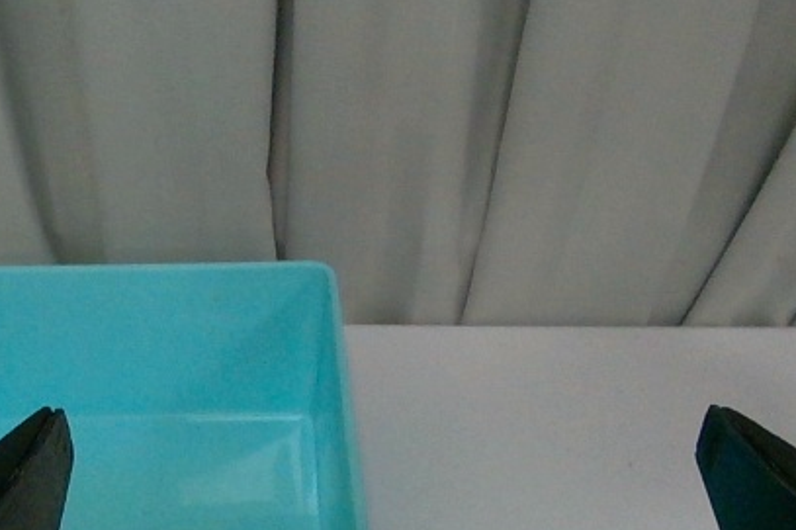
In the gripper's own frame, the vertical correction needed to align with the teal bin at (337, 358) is 0.139 m down.
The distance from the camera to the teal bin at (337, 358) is 0.335 m.
